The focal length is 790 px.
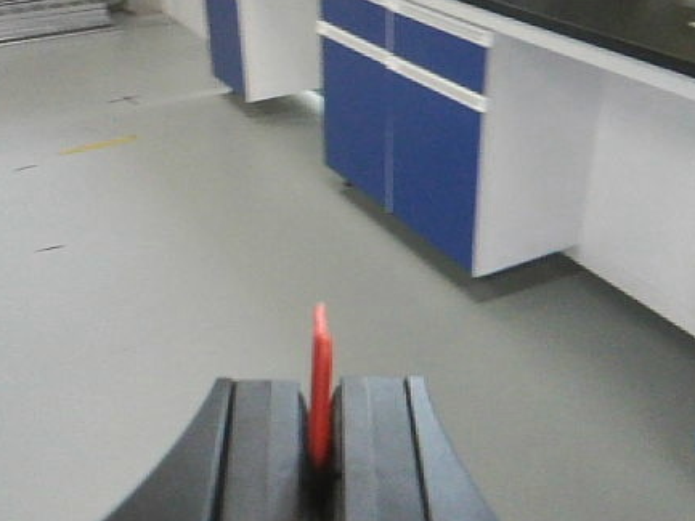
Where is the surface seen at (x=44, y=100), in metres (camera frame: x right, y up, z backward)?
(-1.227, 0.650, -3.159)

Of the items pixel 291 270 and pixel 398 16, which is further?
pixel 291 270

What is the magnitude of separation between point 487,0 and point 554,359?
0.770 m

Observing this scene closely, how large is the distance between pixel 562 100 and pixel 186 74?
2.116m

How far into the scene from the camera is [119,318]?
1864 millimetres

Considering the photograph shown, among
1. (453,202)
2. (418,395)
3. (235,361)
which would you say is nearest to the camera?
(418,395)

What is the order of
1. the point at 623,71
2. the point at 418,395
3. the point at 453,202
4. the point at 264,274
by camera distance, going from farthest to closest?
the point at 264,274 → the point at 453,202 → the point at 623,71 → the point at 418,395

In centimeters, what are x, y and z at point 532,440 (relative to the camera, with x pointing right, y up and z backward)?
(35.1, -34.2, -154.1)

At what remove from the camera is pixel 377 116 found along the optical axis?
2064 millimetres

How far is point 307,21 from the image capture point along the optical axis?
285.0cm

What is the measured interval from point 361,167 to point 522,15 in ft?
2.723

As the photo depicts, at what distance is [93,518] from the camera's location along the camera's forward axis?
136.9 cm

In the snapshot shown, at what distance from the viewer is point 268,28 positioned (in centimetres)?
279.3

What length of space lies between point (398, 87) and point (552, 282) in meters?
0.620

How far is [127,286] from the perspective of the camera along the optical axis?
1.982 meters

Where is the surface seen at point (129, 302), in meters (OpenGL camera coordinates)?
(-0.533, -0.102, -1.925)

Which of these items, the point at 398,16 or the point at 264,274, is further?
the point at 264,274

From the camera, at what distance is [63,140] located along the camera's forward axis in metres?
2.802

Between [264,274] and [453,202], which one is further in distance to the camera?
[264,274]

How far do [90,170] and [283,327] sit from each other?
1103 millimetres

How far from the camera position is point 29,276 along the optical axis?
2.017 meters

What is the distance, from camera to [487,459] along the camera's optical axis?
1494 mm

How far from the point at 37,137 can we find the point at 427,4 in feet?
5.595
